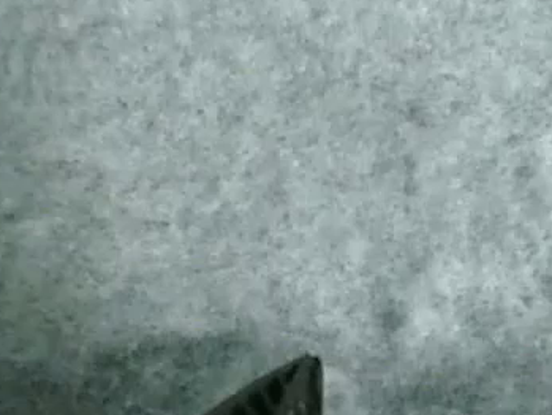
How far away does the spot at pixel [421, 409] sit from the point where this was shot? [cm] Looks like 13.2 cm.
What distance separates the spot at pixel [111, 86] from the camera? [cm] Somewhere near 15.4 cm.
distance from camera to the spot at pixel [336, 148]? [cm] Approximately 14.7 cm.
